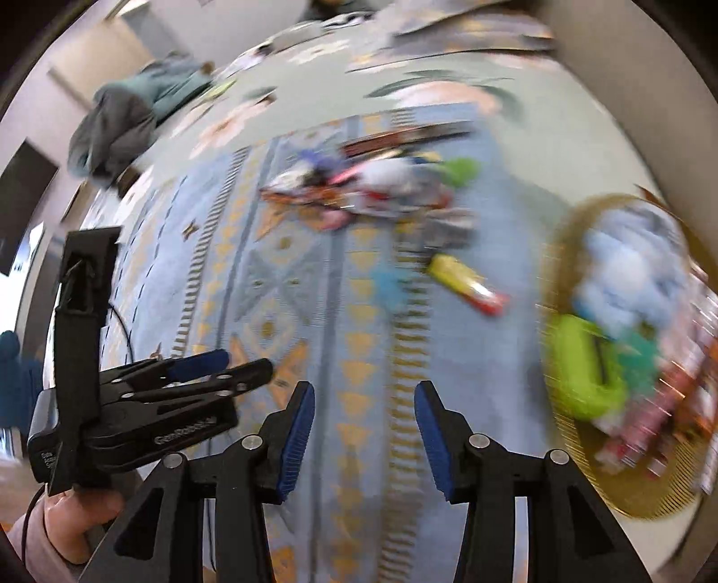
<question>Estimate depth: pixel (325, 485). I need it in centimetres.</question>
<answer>19.7 centimetres</answer>
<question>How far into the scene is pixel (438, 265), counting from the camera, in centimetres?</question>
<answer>22.3 centimetres</answer>
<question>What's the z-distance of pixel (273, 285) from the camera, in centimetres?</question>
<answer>27.1 centimetres</answer>
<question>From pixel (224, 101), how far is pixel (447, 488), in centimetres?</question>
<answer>90.1 centimetres</answer>
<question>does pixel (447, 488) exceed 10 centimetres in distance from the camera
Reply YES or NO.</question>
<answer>NO</answer>
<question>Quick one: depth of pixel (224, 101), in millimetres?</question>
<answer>538 millimetres</answer>
